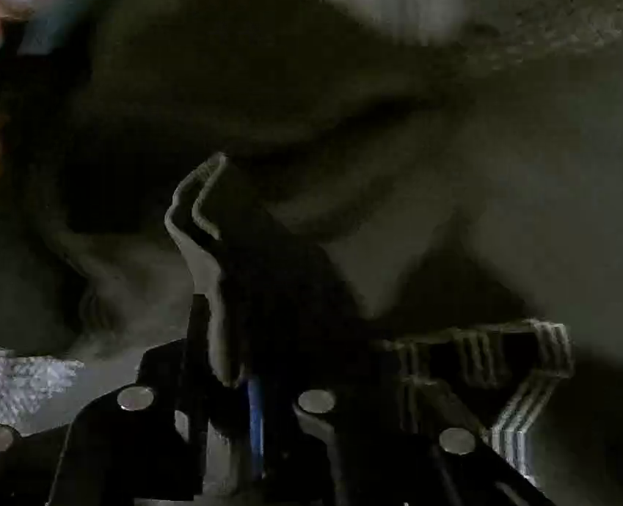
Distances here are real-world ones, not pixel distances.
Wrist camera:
the spot at (332, 45)–the spot at (161, 158) distance:
17.0 centimeters
the spot at (447, 466) depth from viewpoint:
7.3 centimeters
distance from camera to the spot at (444, 260):
24.1 centimeters
